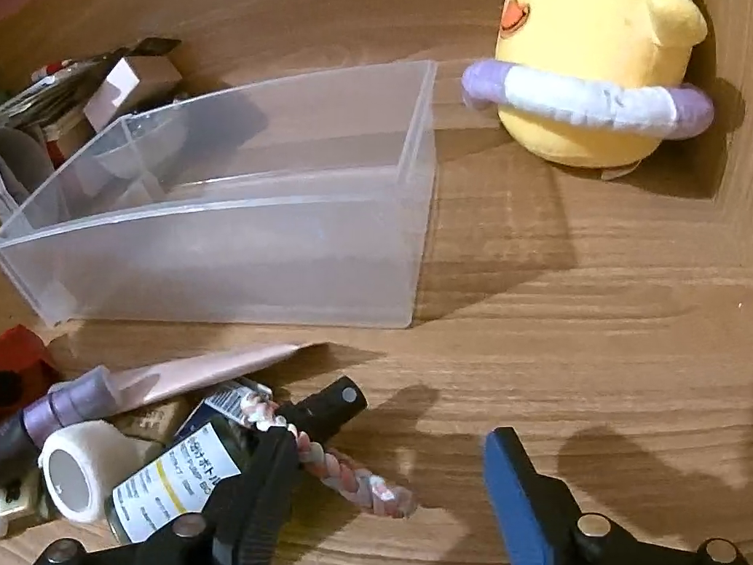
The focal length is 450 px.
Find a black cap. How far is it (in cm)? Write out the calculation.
Location: (320, 415)
Edge pixels: (316, 393), (335, 434)
Span in pixels = √((335 − 316)² + (434 − 393)²) = 45 px
True span ≈ 1.5 cm
Distance from the camera = focal length × true span / span in pixels = 450 × 1.5 / 45 = 15.0 cm
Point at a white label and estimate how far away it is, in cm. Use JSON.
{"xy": [178, 480], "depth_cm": 12.0}
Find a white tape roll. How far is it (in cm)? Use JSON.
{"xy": [89, 457], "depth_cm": 13.5}
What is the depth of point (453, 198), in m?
0.27
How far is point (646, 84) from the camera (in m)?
0.18
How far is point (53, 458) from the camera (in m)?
0.14
